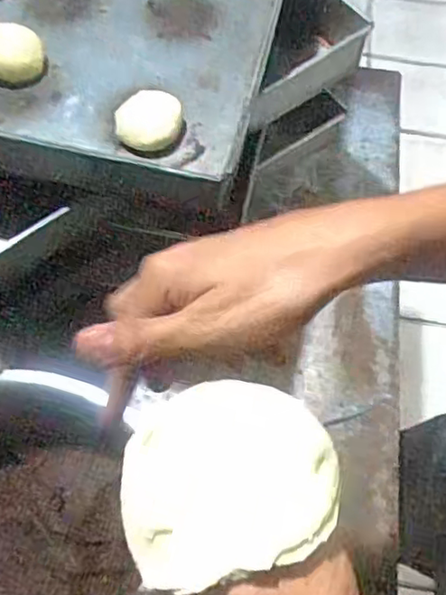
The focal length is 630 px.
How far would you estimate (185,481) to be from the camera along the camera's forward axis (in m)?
0.252

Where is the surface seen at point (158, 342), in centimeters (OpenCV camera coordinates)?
(-3.1, 2.2, 30.2)

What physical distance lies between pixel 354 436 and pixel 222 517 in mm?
451

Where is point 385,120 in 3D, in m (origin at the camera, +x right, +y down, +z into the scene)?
(0.222, -0.242, 0.852)

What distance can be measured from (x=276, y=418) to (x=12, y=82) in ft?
1.487

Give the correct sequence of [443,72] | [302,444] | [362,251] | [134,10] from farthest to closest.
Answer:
[443,72] → [134,10] → [362,251] → [302,444]

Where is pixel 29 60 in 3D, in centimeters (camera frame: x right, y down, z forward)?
(-18.0, -21.9, 57.2)

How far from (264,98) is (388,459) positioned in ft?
1.282

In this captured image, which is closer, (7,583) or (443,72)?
(7,583)

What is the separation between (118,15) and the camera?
0.627m

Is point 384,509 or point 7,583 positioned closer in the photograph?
point 7,583

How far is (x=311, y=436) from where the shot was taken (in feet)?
0.884

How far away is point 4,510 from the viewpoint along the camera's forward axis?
59.1cm

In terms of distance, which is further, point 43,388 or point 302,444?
point 43,388

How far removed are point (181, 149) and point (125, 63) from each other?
0.411 feet

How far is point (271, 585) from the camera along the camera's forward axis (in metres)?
0.253

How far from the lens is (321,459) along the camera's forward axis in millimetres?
266

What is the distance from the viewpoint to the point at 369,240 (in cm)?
30.4

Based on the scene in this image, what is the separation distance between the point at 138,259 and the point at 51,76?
0.668ft

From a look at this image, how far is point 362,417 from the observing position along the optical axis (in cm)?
68.4

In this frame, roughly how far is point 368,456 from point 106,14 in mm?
531

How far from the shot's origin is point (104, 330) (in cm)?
30.1

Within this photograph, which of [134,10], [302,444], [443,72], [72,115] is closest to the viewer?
[302,444]
